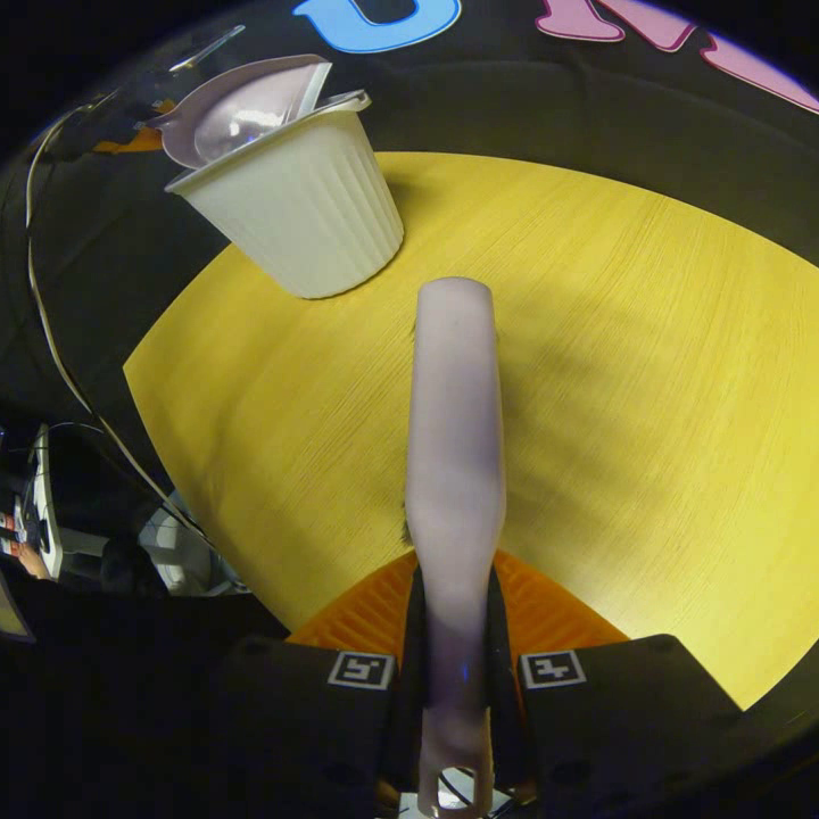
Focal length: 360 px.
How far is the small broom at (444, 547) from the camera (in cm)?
11.7
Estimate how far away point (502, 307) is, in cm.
33.0
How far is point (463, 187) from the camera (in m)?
0.427
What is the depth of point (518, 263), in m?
0.348
